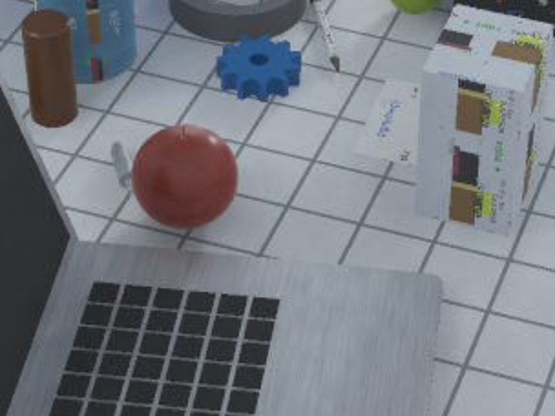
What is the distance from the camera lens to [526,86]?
1.109 meters

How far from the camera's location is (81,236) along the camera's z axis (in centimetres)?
118.4

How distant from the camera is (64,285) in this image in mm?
1133

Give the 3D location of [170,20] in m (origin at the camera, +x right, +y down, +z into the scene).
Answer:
(-0.076, -0.134, 1.358)

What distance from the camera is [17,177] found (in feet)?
3.580

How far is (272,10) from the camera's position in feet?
4.354

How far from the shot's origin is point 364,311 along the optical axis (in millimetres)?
1114

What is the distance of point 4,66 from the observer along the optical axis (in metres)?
1.316

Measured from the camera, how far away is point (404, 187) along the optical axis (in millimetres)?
1218

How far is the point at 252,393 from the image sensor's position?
3.490 ft
